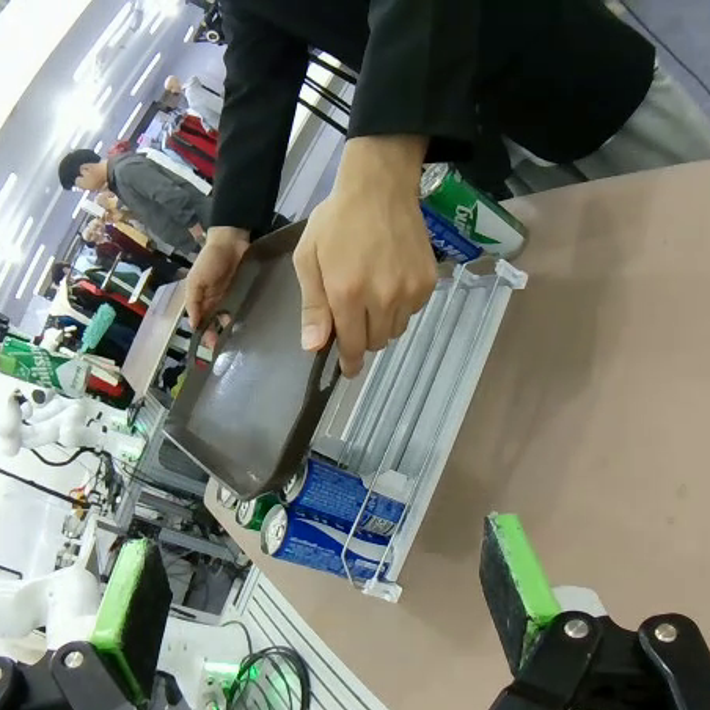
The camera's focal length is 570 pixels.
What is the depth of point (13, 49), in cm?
320.6
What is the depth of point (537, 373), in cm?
52.9
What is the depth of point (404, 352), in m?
0.731
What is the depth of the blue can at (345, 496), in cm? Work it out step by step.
Real size ~ 5.5 cm
Edges: (331, 525), (356, 476)
Apparent size = sqrt((356 - 331)**2 + (525 - 476)**2) = 55 px
Depth = focal length * real size / apparent size = 570 * 5.5 / 55 = 57.0 cm
